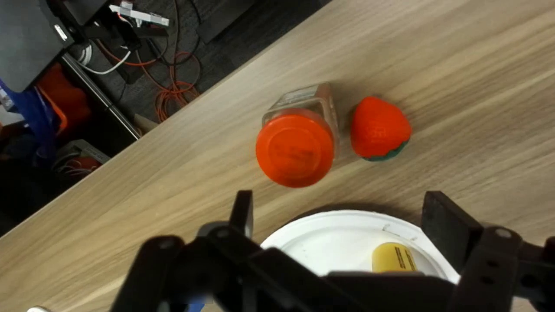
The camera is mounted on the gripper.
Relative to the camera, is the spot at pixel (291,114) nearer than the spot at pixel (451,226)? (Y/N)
N
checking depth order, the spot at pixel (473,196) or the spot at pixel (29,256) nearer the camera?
spot at pixel (473,196)
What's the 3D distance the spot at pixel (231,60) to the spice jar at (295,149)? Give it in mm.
1242
